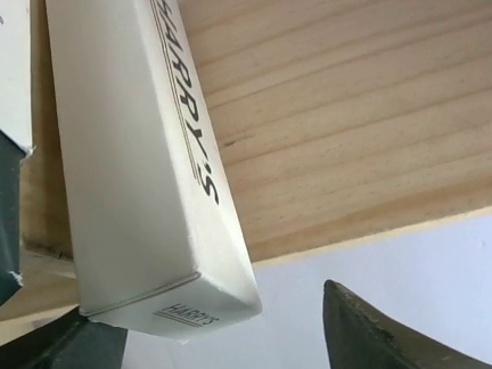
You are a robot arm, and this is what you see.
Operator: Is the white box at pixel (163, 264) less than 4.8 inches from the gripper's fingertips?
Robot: Yes.
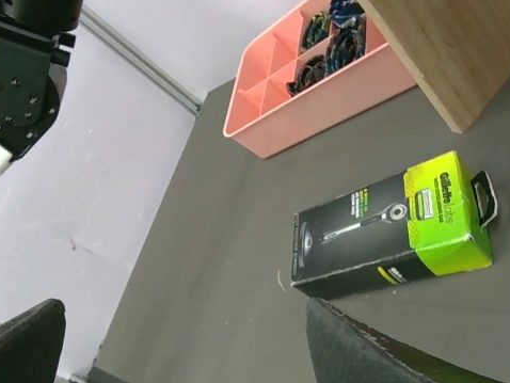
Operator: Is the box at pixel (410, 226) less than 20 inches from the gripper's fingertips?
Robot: Yes.
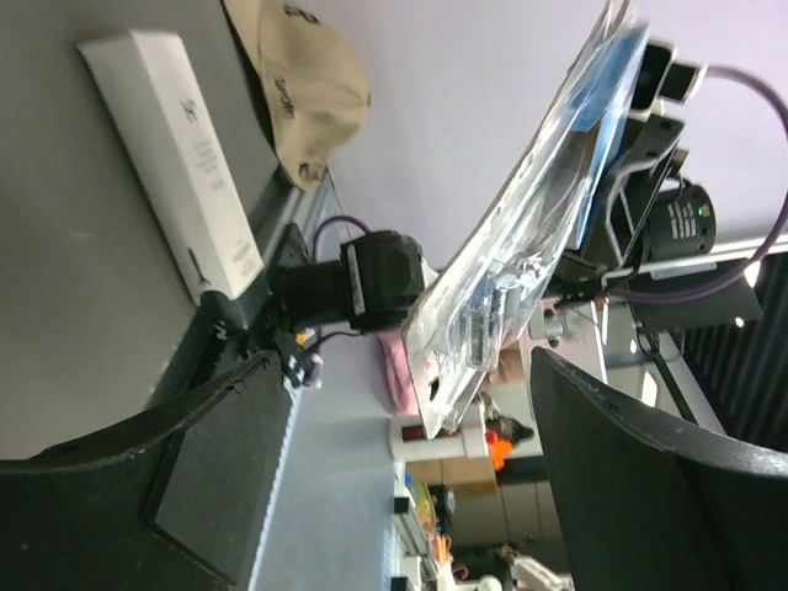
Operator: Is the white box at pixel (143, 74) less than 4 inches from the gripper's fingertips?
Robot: No.
